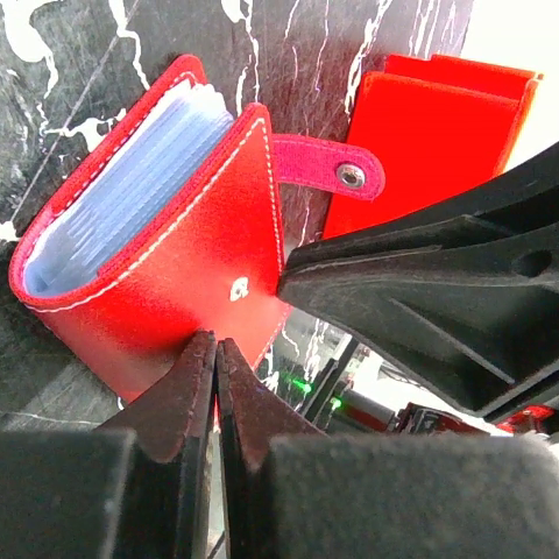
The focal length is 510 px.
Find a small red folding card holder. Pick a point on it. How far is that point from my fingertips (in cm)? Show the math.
Where the fingertips would meet: at (213, 344), depth ≈ 14.9 cm
Small red folding card holder: at (188, 280), depth ≈ 12.4 cm
Ahead = object depth - fingertip depth = 12.4 - 14.9 = -2.5 cm
Right of the fingertips ≈ -0.6 cm
Down from the fingertips ≈ -1.9 cm
Straight-line distance = sqrt(ahead^2 + right^2 + down^2) = sqrt((-2.5)^2 + (-0.6)^2 + (-1.9)^2) = 3.2 cm
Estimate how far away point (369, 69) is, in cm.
25.8
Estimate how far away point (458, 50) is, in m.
0.422
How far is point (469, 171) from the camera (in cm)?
23.9
